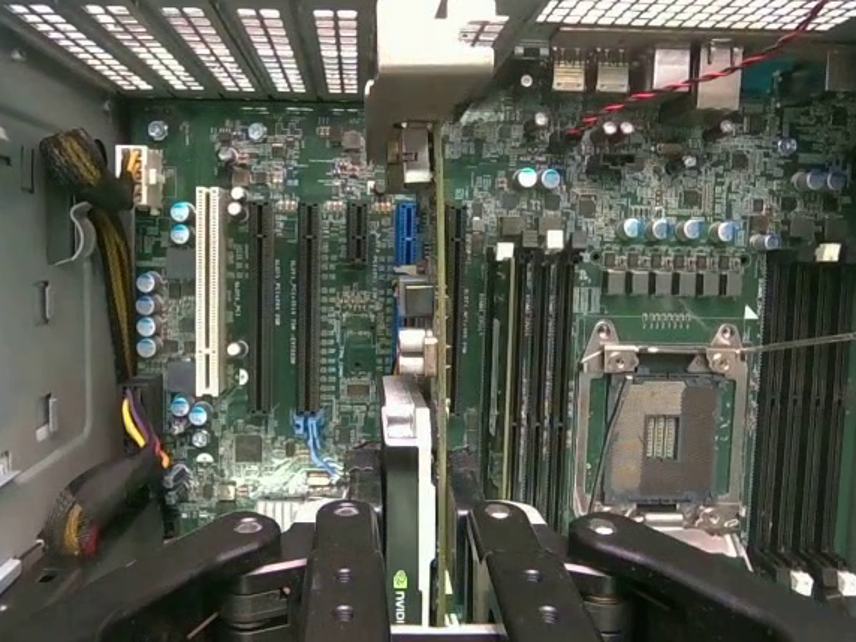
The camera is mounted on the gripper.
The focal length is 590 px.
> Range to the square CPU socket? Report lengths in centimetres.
26.1
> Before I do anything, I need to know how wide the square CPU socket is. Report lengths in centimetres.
4.7
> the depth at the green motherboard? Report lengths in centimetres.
25.0
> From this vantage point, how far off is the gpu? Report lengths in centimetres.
13.4
